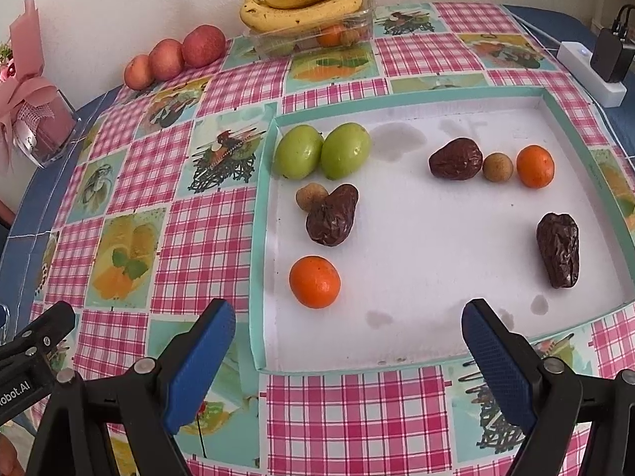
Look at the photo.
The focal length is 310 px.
1. If a curtain were drawn across the photo starting from the left edge, would the tray at (429, 245) be hidden before the centre is? Return JSON.
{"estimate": "no"}
2. From the camera's view, which of right or left makes the statement 'the orange at (312, 277) lies to the ___ of the dark wrinkled fruit at (457, 162)' true? Return JSON.
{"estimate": "left"}
3. Would the left arm have the shorter reach to the tray at (429, 245), if arms stood at the photo's left and right edges? Return JSON.
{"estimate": "no"}
4. Say the dark wrinkled fruit at (457, 162) is blown rightward. Does it drift toward the edge or the middle of the image? Return JSON.
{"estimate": "the edge"}
